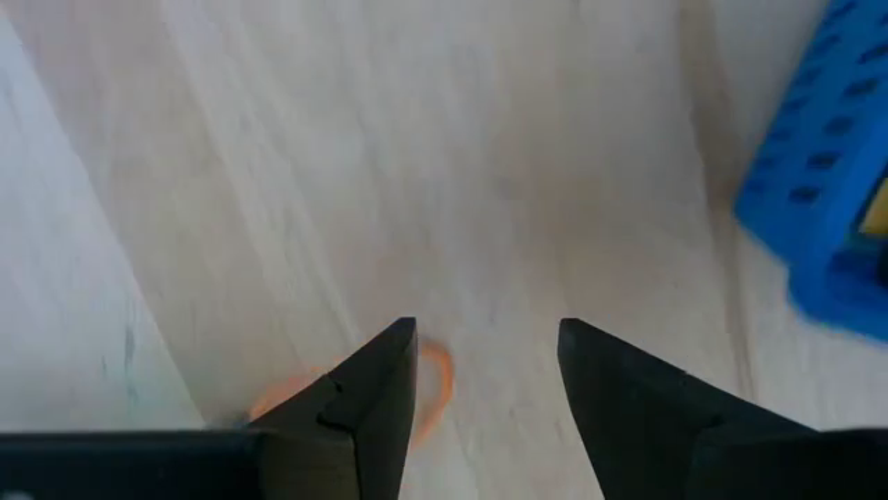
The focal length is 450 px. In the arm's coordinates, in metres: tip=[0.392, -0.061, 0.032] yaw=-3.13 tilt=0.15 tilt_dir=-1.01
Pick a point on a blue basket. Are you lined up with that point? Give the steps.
Blue basket: pixel (815, 175)
Where the gripper would land: (488, 291)
Gap right in the image ≈ 0.068 m
Gap up in the image ≈ 0.038 m
Image right, in the arm's axes = (cos(yaw), sin(yaw)) = (cos(-3.13), sin(-3.13)) = (-1.000, -0.012)
Image up, in the arm's axes = (-sin(yaw), cos(yaw)) = (0.012, -1.000)
Move = gap right × image right + gap up × image up = 0.068 × (-1.000, -0.012) + 0.038 × (0.012, -1.000) = (-0.068, -0.039) m
New position = tip + move = (0.392, -0.061) + (-0.068, -0.039) = (0.324, -0.100) m
Distance to move = √((-0.068)² + (-0.039)²) = 0.078 m
Lined up (within 0.02 m)? 0.078 ≥ 0.02, so no
